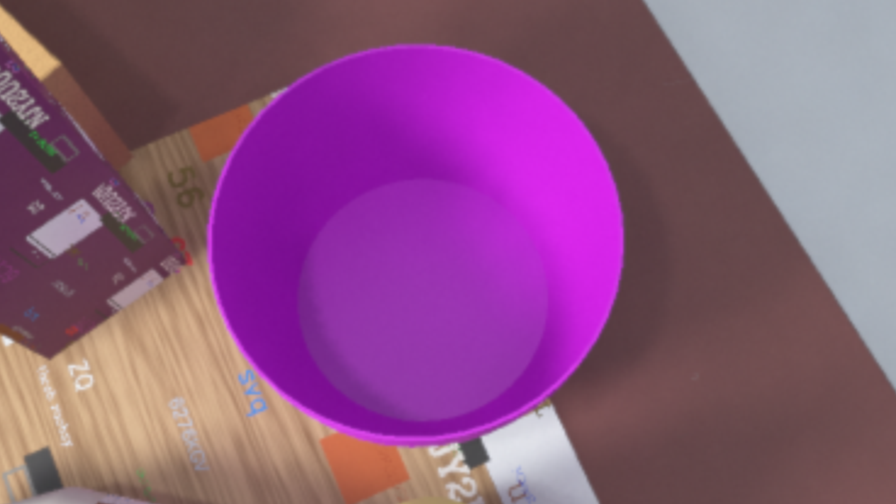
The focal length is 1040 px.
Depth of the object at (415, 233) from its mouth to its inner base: 8.6 centimeters
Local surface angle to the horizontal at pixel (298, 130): 84 deg
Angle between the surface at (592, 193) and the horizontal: 85 deg
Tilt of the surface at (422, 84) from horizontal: 85 deg
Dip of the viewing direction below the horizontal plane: 73 deg
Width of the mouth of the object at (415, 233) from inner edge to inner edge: 14.4 centimeters
